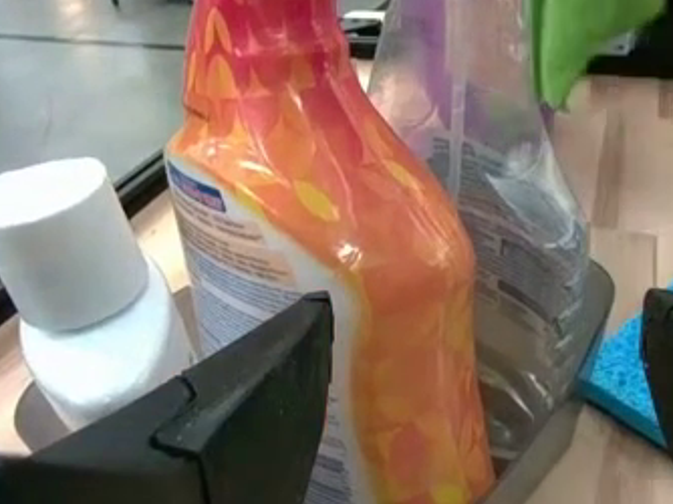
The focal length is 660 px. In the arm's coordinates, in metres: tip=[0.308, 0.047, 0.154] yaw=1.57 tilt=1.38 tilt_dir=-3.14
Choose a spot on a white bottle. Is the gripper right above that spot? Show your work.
White bottle: pixel (83, 299)
Spot straight below the gripper: below the image
Offset right in the image: about -0.083 m
Offset up in the image: about 0.021 m
Image right, in the arm's axes = (cos(yaw), sin(yaw)) = (cos(1.57), sin(1.57)) = (0.001, 1.000)
Image up, in the arm's axes = (-sin(yaw), cos(yaw)) = (-1.000, 0.001)
Move = offset right * image right + offset up * image up = -0.083 * (0.001, 1.000) + 0.021 * (-1.000, 0.001) = (-0.021, -0.083) m
Target = tip + move = (0.308, 0.047) + (-0.021, -0.083) = (0.287, -0.036) m
Length of the move = sqrt((-0.021)^2 + (-0.083)^2) = 0.086 m
Lined up (within 0.02 m)? 0.086 >= 0.02, so no
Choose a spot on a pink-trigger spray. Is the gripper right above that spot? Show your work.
Pink-trigger spray: pixel (484, 138)
Spot straight below the gripper: below the image
Offset right in the image: about 0.006 m
Offset up in the image: about 0.117 m
Image right, in the arm's axes = (cos(yaw), sin(yaw)) = (cos(1.57), sin(1.57)) = (0.001, 1.000)
Image up, in the arm's axes = (-sin(yaw), cos(yaw)) = (-1.000, 0.001)
Move = offset right * image right + offset up * image up = 0.006 * (0.001, 1.000) + 0.117 * (-1.000, 0.001) = (-0.117, 0.006) m
Target = tip + move = (0.308, 0.047) + (-0.117, 0.006) = (0.191, 0.053) m
Length of the move = sqrt((-0.117)^2 + 0.006^2) = 0.117 m
Lined up (within 0.02 m)? 0.117 >= 0.02, so no
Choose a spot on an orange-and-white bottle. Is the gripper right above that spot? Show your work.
Orange-and-white bottle: pixel (317, 238)
Spot straight below the gripper: below the image
Offset right in the image: about -0.044 m
Offset up in the image: about 0.068 m
Image right, in the arm's axes = (cos(yaw), sin(yaw)) = (cos(1.57), sin(1.57)) = (0.001, 1.000)
Image up, in the arm's axes = (-sin(yaw), cos(yaw)) = (-1.000, 0.001)
Move = offset right * image right + offset up * image up = -0.044 * (0.001, 1.000) + 0.068 * (-1.000, 0.001) = (-0.068, -0.044) m
Target = tip + move = (0.308, 0.047) + (-0.068, -0.044) = (0.240, 0.003) m
Length of the move = sqrt((-0.068)^2 + (-0.044)^2) = 0.081 m
Lined up (within 0.02 m)? 0.081 >= 0.02, so no
